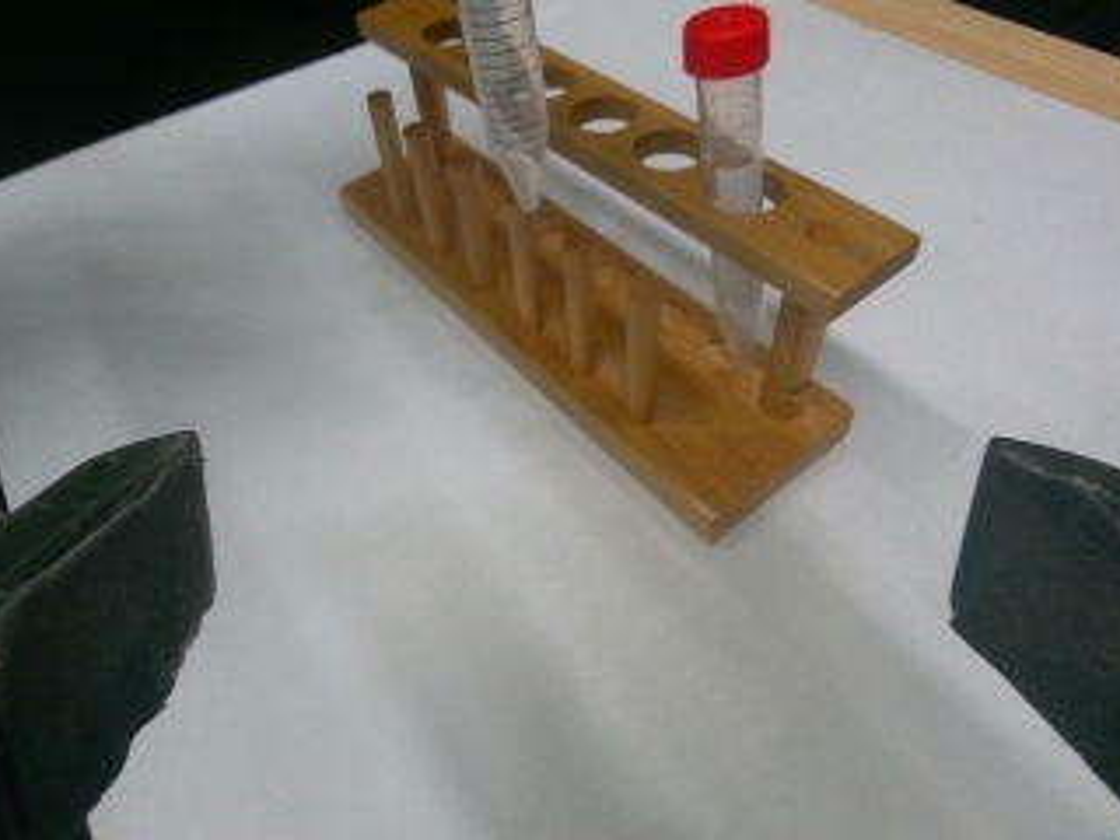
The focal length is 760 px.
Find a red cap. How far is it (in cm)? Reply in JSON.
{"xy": [712, 61], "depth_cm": 18.6}
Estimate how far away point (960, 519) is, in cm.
24.1
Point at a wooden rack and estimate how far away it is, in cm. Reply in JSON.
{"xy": [712, 428], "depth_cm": 25.4}
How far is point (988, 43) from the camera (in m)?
0.451
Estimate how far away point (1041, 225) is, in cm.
32.0
